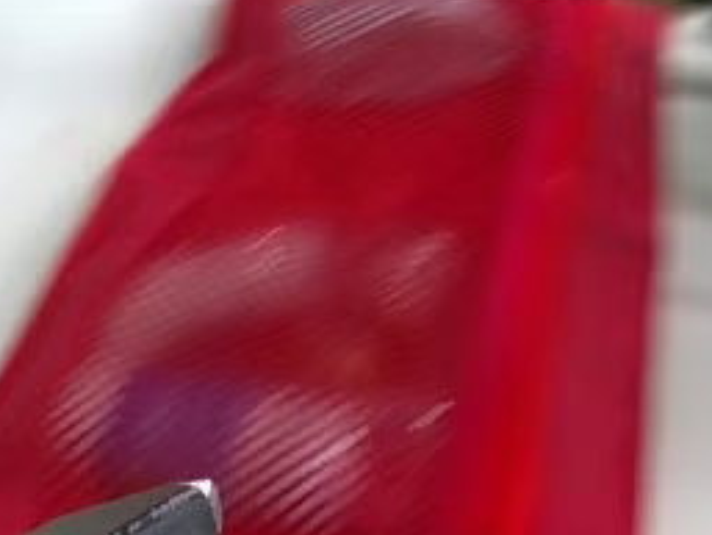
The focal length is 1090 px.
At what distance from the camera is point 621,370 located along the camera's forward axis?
292 mm

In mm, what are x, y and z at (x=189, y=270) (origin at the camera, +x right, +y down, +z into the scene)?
(-43, 1, 297)

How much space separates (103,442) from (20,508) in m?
0.023

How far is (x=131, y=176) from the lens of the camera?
1.138ft

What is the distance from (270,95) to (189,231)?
7.6cm

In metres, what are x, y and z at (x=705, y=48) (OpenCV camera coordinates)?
(0.140, -0.087, 0.436)

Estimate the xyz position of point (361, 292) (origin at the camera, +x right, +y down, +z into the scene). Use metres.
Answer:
(0.002, 0.007, 0.293)

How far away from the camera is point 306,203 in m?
0.320

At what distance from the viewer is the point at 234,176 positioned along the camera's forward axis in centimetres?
33.3

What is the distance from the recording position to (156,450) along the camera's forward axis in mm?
251

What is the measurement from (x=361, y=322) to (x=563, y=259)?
70mm

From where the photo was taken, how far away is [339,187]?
32.9 cm

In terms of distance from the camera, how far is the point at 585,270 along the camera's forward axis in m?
0.318

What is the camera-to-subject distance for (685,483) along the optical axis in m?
0.270

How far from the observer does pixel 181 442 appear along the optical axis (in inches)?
9.95
